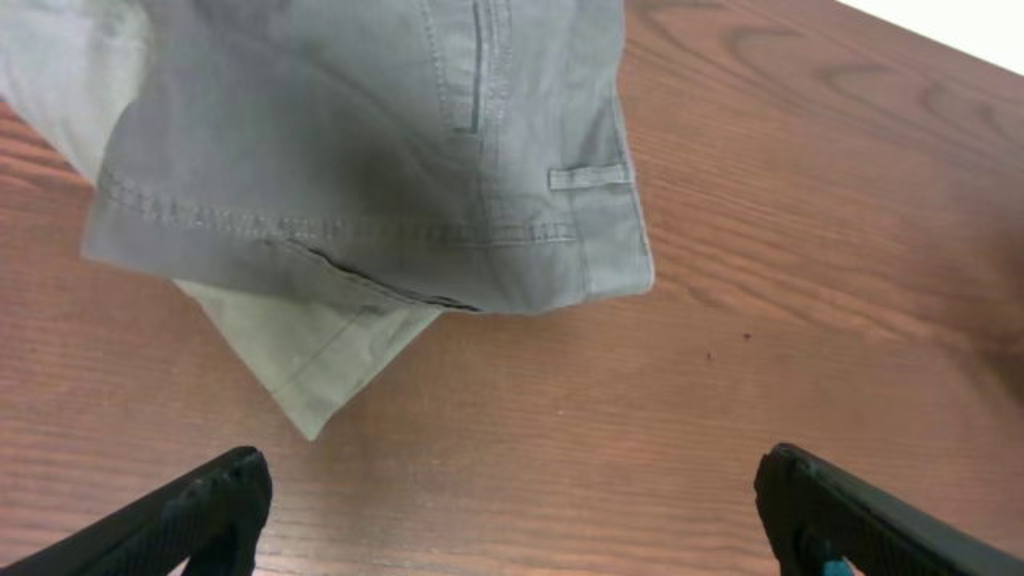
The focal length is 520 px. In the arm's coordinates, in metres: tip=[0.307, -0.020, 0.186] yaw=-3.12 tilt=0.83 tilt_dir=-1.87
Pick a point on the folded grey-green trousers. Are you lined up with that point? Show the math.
Folded grey-green trousers: at (368, 144)
Spot straight below the gripper: (388, 462)
Error right in the image ≈ -0.029 m
Error up in the image ≈ 0.119 m
Image right, in the arm's axes = (cos(yaw), sin(yaw)) = (cos(-3.12), sin(-3.12)) = (-1.000, -0.022)
Image up, in the arm's axes = (-sin(yaw), cos(yaw)) = (0.022, -1.000)
Move = error right * image right + error up * image up = -0.029 * (-1.000, -0.022) + 0.119 * (0.022, -1.000) = (0.032, -0.118) m
Goal = tip + move = (0.307, -0.020) + (0.032, -0.118) = (0.339, -0.138) m
Length of the move = sqrt(0.032^2 + (-0.118)^2) = 0.122 m
Lined up (within 0.02 m)? 0.122 >= 0.02, so no
